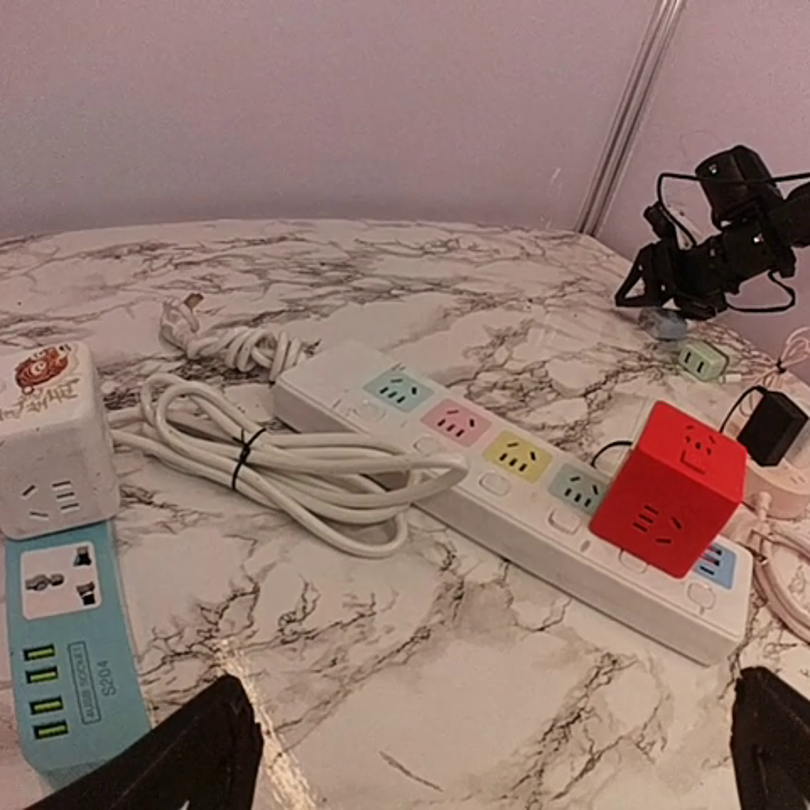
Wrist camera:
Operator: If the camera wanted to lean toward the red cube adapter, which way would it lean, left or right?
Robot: right
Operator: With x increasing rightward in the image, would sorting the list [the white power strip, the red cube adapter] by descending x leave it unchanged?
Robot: no
